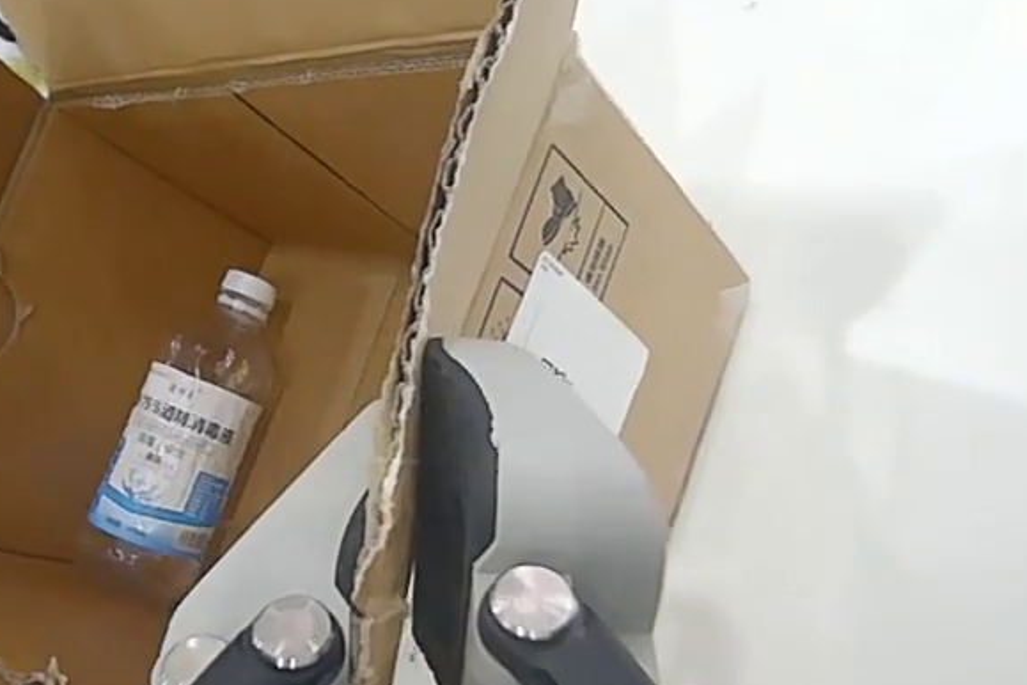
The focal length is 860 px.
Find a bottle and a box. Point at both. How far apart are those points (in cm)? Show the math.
Bottle: pixel (160, 503), depth ≈ 40.1 cm
Box: pixel (247, 87), depth ≈ 29.6 cm
Difference across the image ≈ 16.8 cm
Depth difference = 40.1 − 29.6 = 10.5 cm
Distance = √(difference across the image² + depth difference²) = √(16.8² + 10.5²) = 19.8 cm
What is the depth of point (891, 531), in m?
0.285
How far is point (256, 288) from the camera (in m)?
0.423
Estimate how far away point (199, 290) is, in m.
0.439
